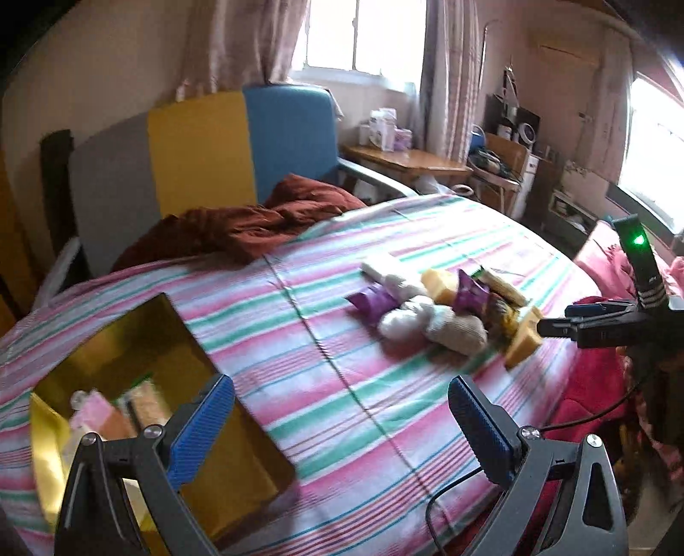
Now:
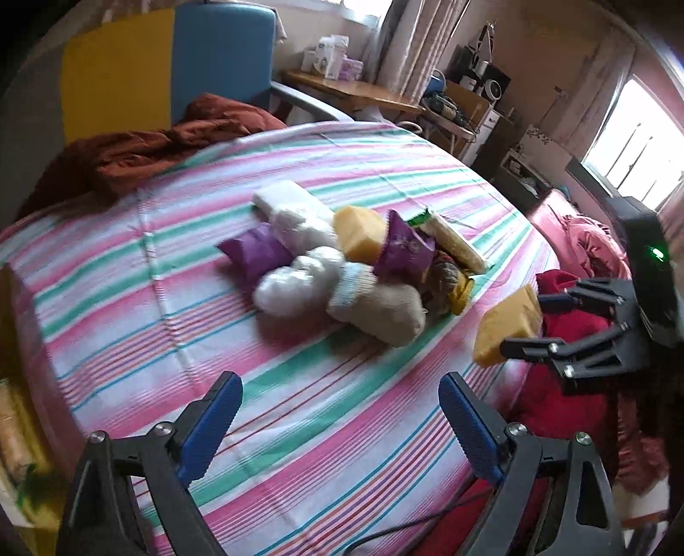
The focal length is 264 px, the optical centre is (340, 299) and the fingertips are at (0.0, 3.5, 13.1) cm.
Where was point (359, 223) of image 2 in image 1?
[439, 279]
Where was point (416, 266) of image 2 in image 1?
[478, 304]
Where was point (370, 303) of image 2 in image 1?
[452, 328]
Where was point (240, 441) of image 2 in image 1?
[375, 413]
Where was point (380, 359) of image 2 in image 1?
[461, 364]
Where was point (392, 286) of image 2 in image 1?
[464, 317]
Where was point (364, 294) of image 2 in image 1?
[448, 323]
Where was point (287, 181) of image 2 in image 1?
[383, 253]
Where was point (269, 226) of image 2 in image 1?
[381, 284]
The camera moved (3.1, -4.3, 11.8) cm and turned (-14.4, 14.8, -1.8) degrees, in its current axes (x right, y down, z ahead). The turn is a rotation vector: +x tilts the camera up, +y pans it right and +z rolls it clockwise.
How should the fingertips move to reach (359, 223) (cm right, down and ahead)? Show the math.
Same point in image 1: (439, 279)
Lens distortion: too large to triangulate
Depth by eye ≈ 23.4 cm
Right of the camera ≈ 1.7 cm
Down from the camera ≈ -7.0 cm
From the fingertips = (right, down, depth) - fingertips = (1.7, -7.0, 23.4) - (0.0, 3.5, 13.1) = (1.7, -10.5, 10.3) cm
Would closing now pinch that exact spot? no
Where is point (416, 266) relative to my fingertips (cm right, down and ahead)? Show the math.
Same point in image 1: (478, 304)
Lens distortion: too large to triangulate
Depth by eye ≈ 20.1 cm
Right of the camera ≈ 6.0 cm
Down from the camera ≈ -2.6 cm
From the fingertips = (right, down, depth) - fingertips = (6.0, -2.6, 20.1) - (0.0, 3.5, 13.1) = (6.0, -6.1, 7.0) cm
Would closing now pinch that exact spot? no
